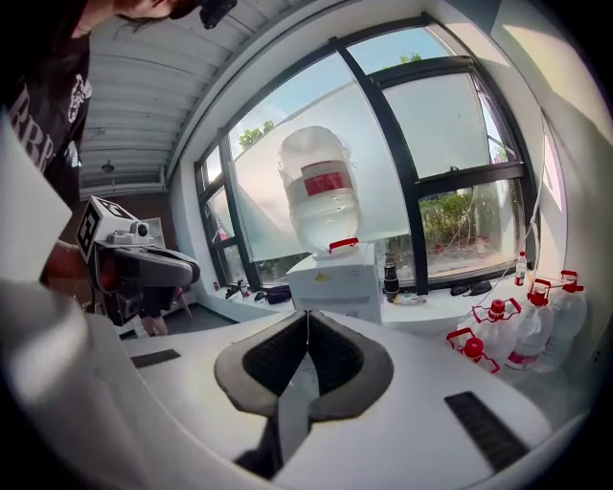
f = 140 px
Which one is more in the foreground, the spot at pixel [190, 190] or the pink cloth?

can't see any pink cloth

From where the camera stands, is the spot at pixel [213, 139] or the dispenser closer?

dispenser

